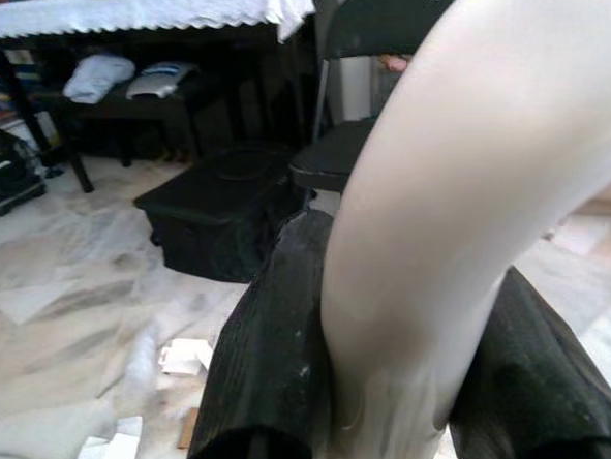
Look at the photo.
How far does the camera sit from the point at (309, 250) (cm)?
Its depth is about 6.8cm.
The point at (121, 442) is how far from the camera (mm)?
I'd say 861mm.
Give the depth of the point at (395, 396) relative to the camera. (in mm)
The depth is 62mm.
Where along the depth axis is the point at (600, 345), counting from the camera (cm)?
About 96.3cm.
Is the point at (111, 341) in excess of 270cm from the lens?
No
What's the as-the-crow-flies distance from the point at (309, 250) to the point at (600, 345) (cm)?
That's roughly 115.7cm.
